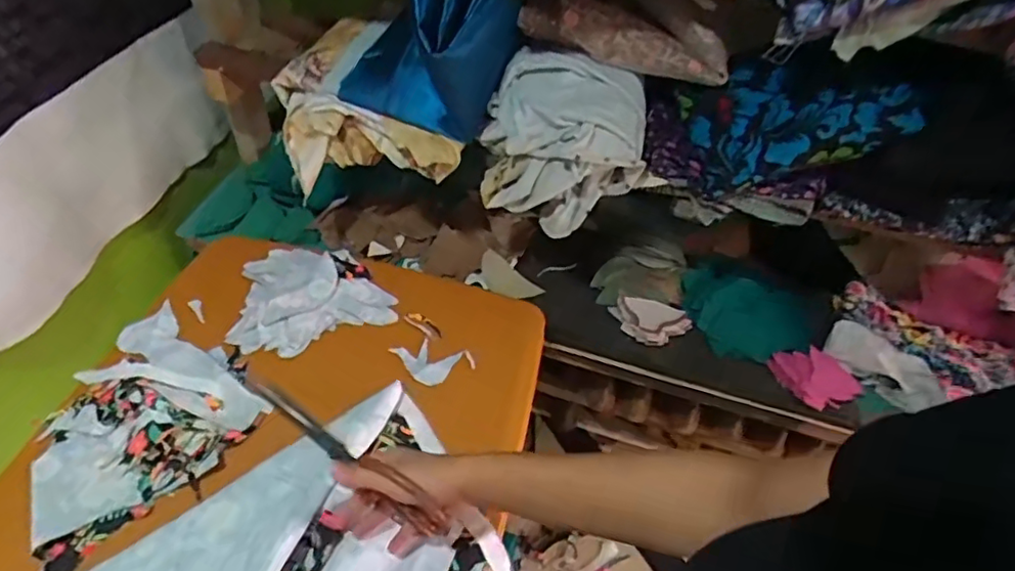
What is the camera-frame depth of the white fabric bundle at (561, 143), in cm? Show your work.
Opposite edges: (561, 51), (561, 238)
True size across the line of sight ≈ 23.0 cm
Size in the image = 238 - 51 = 187 px
Focal length ≈ 630 px
Depth = focal length × true size / size in the image = 630 × 23.0 / 187 = 77.5 cm
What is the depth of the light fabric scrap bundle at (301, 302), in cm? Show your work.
Opposite edges: (245, 299), (399, 315)
True size across the line of sight ≈ 19.5 cm
Size in the image = √((399 - 245)² + (315 - 299)²) = 155 px
Depth = focal length × true size / size in the image = 630 × 19.5 / 155 = 79.3 cm
